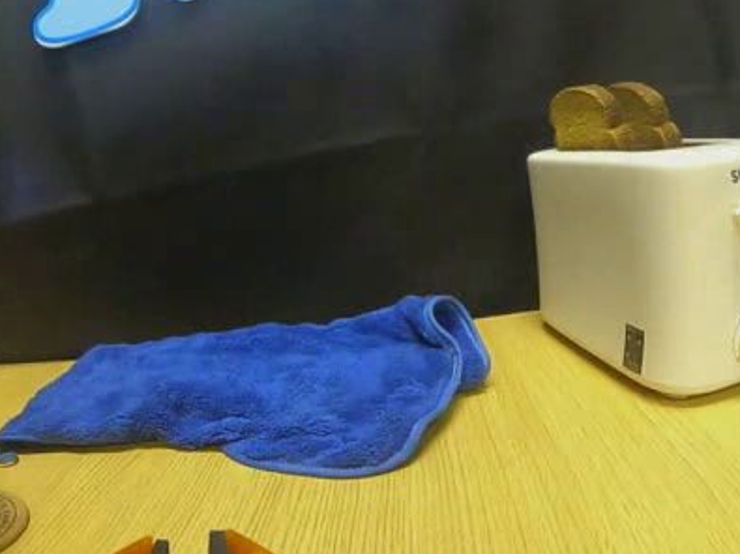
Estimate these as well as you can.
**Question:** Along the viewing direction, how far away is the spot at (296, 64)?
**Answer:** 0.527 meters

**Question:** Need to know if the spot at (338, 150) is further from the camera than the spot at (667, 345). Answer yes or no.
**Answer:** yes

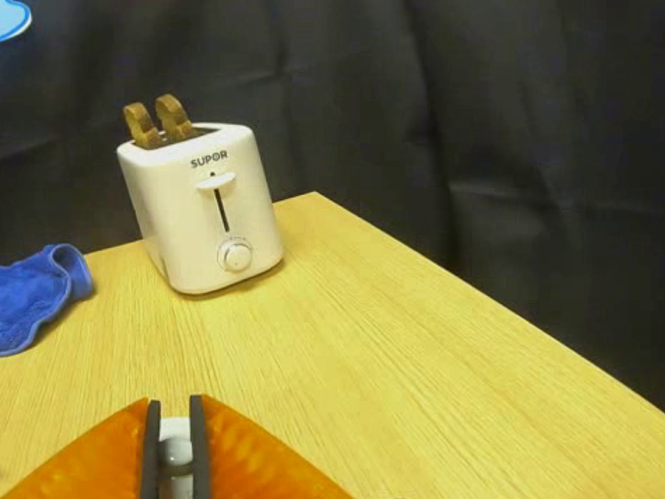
**Question:** Along the viewing direction, how far away is the spot at (314, 11)?
**Answer:** 0.596 meters

**Question:** Need to know if the spot at (429, 433) is further from the camera than the spot at (46, 76). Answer yes or no.
**Answer:** no

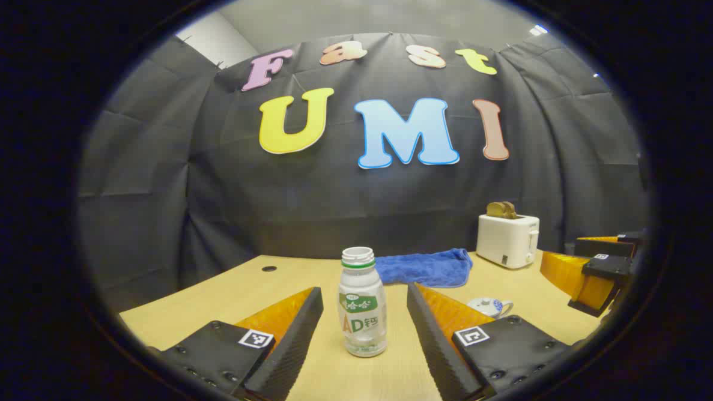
**Question:** Along the viewing direction, how far away is the spot at (367, 90)?
**Answer:** 0.668 meters

**Question:** Need to know if the spot at (255, 208) is further from the camera than the spot at (376, 265). Answer yes or no.
**Answer:** yes

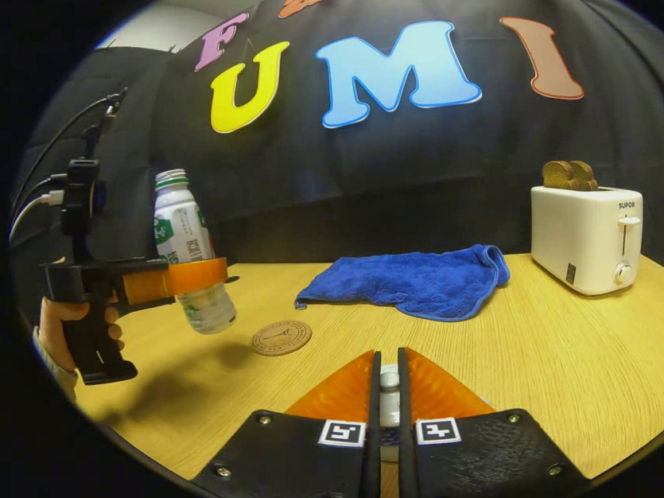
**Question:** Along the viewing direction, how far away is the spot at (552, 266)?
**Answer:** 0.304 meters

**Question:** Need to know if the spot at (346, 353) is further from the camera than the spot at (290, 253). Answer yes or no.
**Answer:** no

